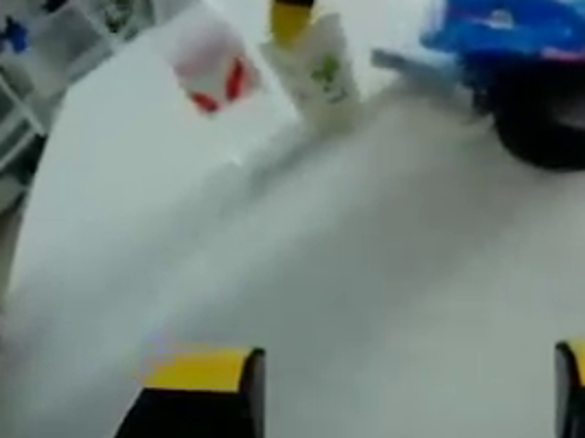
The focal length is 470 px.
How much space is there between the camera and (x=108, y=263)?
15.25 inches

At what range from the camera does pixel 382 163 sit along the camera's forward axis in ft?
0.994

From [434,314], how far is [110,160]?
0.457 m

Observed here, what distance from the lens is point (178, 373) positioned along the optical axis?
0.110 m

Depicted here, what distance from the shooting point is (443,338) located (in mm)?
202

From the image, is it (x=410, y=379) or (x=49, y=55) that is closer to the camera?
(x=410, y=379)

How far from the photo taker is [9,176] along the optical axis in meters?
3.142

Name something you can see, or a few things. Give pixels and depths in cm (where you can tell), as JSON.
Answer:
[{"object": "blue packet", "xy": [522, 12], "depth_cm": 27.6}, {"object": "clear water bottle", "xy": [211, 47]}, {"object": "small white cup", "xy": [327, 68], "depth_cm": 31.9}, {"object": "black tape roll", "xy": [577, 114], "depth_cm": 23.9}, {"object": "white table", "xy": [395, 270], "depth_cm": 24.1}]

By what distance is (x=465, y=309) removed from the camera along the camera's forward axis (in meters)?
0.205

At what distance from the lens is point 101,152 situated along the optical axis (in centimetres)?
58.3

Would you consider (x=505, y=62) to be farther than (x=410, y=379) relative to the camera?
Yes

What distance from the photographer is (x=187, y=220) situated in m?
0.369

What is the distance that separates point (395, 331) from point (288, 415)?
0.221 ft

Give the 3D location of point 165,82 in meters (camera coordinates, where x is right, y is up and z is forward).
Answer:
(-0.195, 0.194, 0.654)

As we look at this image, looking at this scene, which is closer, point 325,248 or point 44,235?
point 325,248

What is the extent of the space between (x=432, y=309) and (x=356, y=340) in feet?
0.133

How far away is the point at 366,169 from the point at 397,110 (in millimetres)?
62

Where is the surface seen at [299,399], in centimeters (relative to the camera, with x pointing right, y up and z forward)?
(0.0, -8.9, 21.8)
